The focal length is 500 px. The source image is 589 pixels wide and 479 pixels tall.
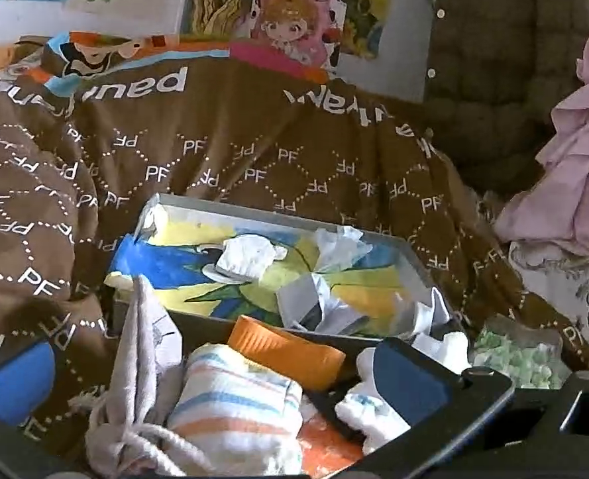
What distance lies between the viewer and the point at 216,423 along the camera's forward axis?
0.248m

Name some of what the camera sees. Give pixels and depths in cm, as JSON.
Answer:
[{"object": "brown quilt", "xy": [10, 230], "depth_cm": 39.7}, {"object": "tray", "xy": [407, 254], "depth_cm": 66.7}, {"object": "white sock", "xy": [368, 413], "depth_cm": 31.6}, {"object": "grey cloth", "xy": [142, 363], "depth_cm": 28.1}, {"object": "striped sock", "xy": [242, 413], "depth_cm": 26.3}]

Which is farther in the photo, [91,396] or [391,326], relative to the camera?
[391,326]

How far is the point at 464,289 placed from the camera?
0.594 meters

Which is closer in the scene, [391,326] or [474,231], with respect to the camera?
[391,326]

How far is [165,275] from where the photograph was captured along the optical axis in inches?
20.52

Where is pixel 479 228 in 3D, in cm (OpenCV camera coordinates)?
(30.2, -1.5, 76.9)

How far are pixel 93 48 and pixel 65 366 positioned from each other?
0.891 metres

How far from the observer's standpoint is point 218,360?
0.349 metres

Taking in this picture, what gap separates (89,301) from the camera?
1.270ft

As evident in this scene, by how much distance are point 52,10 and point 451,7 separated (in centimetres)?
97.7

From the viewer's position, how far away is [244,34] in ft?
3.887

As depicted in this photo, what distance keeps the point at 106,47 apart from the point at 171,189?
23.06 inches

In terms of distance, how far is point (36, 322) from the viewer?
33.7cm

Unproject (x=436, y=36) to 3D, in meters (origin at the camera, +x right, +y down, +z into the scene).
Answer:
(0.331, -0.446, 1.017)

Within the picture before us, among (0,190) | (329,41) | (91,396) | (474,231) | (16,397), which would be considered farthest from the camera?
(329,41)

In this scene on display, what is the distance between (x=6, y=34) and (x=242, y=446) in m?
1.275

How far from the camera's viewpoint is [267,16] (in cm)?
117.1
